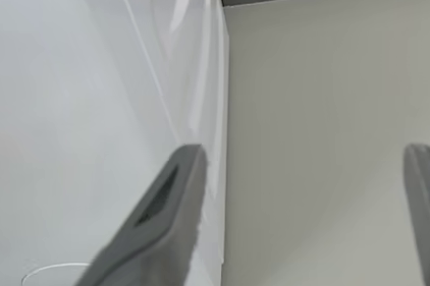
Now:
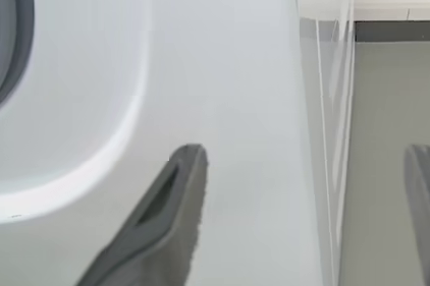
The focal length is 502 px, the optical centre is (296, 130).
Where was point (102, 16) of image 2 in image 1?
out of view
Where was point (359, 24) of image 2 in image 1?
out of view
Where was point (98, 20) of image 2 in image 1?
out of view
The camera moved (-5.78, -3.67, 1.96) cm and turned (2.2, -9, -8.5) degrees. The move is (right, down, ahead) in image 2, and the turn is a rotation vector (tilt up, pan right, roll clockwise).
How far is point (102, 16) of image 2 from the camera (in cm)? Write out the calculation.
Same point in image 1: out of view, so can't triangulate
Depth: about 25.9 cm
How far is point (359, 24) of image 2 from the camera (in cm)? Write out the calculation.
Same point in image 1: out of view, so can't triangulate
Depth: about 90.0 cm
